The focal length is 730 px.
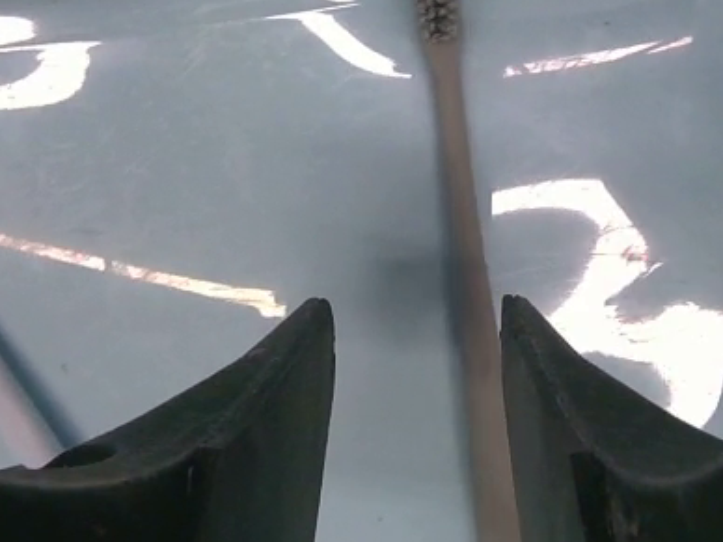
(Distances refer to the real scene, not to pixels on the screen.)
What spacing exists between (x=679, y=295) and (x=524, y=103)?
0.206 feet

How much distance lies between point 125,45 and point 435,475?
129mm

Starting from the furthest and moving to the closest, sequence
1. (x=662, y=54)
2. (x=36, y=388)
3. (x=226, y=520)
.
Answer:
(x=36, y=388) → (x=662, y=54) → (x=226, y=520)

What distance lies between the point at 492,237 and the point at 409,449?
0.200 feet

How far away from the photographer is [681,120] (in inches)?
6.34

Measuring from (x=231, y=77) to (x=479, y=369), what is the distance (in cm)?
9.2

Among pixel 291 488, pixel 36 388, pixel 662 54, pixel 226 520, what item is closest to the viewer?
pixel 226 520

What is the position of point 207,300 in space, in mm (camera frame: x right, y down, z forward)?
(-36, 7, 182)

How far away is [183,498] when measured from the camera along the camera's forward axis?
0.224 ft

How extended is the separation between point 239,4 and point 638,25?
88 millimetres

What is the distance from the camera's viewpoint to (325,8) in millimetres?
157

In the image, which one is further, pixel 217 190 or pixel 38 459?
pixel 38 459

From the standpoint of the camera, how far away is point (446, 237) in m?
0.173

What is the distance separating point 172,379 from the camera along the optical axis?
189 millimetres

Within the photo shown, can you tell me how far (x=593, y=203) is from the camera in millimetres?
169

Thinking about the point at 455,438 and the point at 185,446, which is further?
the point at 455,438

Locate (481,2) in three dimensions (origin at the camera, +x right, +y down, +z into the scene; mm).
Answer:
(26, -59, 155)

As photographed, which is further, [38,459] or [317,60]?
[38,459]

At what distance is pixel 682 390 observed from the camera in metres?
0.184

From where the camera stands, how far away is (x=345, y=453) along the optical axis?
7.65 inches

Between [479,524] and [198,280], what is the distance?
0.323ft

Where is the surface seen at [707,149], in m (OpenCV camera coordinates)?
(0.082, -0.028, 0.163)

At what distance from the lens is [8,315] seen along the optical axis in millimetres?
185
